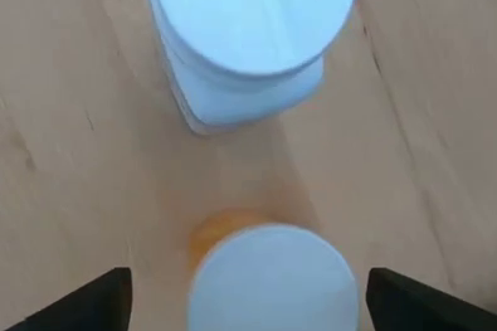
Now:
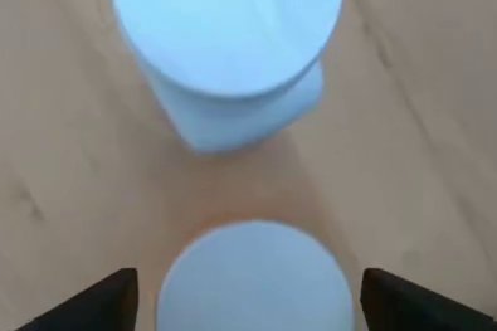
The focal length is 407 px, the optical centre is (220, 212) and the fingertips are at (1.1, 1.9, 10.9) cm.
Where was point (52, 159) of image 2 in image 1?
[53, 117]
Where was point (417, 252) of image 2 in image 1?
[384, 246]
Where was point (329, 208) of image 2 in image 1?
[310, 195]
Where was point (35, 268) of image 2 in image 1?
[26, 224]
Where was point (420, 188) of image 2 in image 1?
[394, 186]
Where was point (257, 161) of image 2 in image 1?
[248, 144]
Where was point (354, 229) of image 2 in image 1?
[331, 218]
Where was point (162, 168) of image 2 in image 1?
[158, 140]
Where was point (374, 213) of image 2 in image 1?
[350, 204]
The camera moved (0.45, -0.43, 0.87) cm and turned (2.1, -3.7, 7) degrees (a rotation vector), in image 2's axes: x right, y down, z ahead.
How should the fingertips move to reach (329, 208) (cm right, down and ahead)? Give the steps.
In image 1: (310, 195)
Lens distortion: small
Corrected for the turn = (310, 195) rotated by (-2.1, 3.7, -7) degrees = (336, 197)
Parallax in y = 197 − 208 = -11 px
Pixels from centre = 197 − 212 = -15 px
Depth = (focal length × move down − pixels from centre × move ahead) / parallax = (407 × (-0.43) − (-15) × 0.87) / (-11) = (-175.01 − (-13.05)) / (-11) = -161.96 / (-11) = 14.7 cm
Right of the camera = (x − centre x) × depth / focal length = (329 − 220) × 14.7 / 407 = 3.9 cm
Down from the camera = (y − centre y) × depth / focal length = (208 − 212) × 14.7 / 407 = -0.1 cm
From the fingertips = (right, down, depth) − fingertips = (3.9, -0.1, 14.7) − (1.1, 1.9, 10.9) = (2.8, -2.0, 3.8) cm
Is that point where the fingertips would close? no
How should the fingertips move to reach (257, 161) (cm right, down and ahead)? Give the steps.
In image 1: (248, 144)
Lens distortion: small
Corrected for the turn = (248, 144) rotated by (-2.1, 3.7, -7) degrees = (267, 154)
Parallax in x = 267 − 257 = 10 px
Pixels from centre = 267 − 220 = 47 px
Depth = (focal length × move right − pixels from centre × move ahead) / parallax = (407 × 0.45 − 47 × 0.87) / 10 = (183.15 − 40.89) / 10 = 142.26 / 10 = 14.2 cm
Right of the camera = (x − centre x) × depth / focal length = (257 − 220) × 14.2 / 407 = 1.3 cm
Down from the camera = (y − centre y) × depth / focal length = (161 − 212) × 14.2 / 407 = -1.8 cm
From the fingertips = (right, down, depth) − fingertips = (1.3, -1.8, 14.2) − (1.1, 1.9, 10.9) = (0.2, -3.7, 3.3) cm
Is that point where the fingertips would close? no
